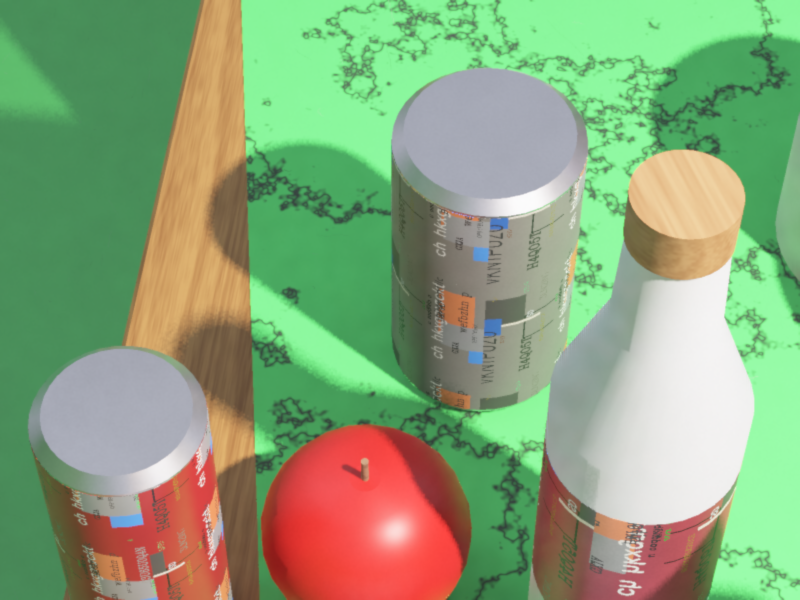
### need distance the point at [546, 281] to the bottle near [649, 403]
about 144 mm

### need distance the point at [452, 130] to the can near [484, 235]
about 38 mm

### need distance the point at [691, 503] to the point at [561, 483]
about 40 mm

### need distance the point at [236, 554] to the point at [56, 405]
about 143 mm

